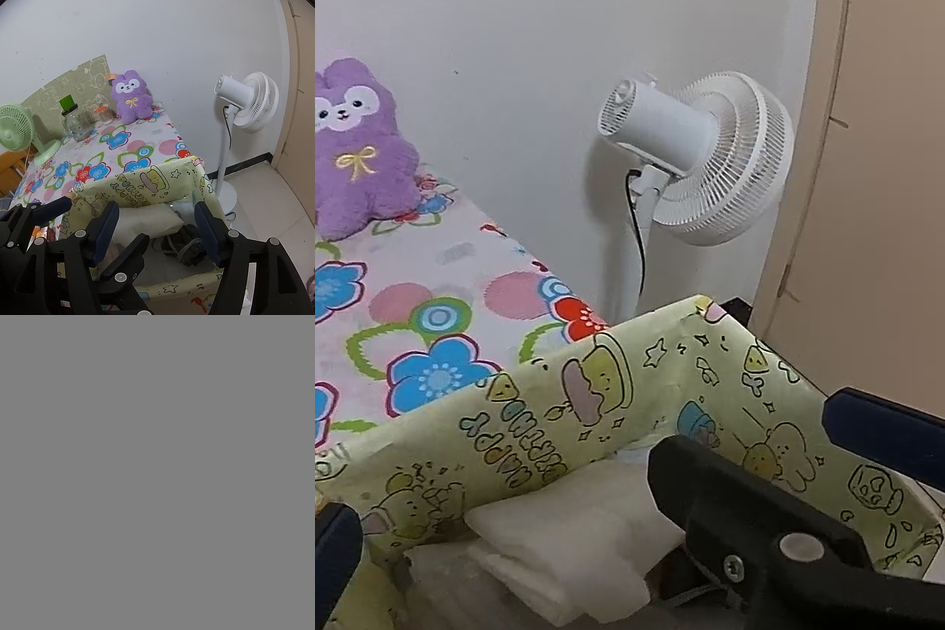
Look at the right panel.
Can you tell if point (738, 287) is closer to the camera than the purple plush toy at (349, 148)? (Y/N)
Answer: N
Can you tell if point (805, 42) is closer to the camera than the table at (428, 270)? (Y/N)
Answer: N
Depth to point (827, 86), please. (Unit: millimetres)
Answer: 924mm
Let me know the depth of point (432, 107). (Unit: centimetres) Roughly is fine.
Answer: 55cm
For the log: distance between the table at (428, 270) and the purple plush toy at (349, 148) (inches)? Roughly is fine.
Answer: 7in
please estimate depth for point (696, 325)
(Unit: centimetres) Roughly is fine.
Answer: 21cm
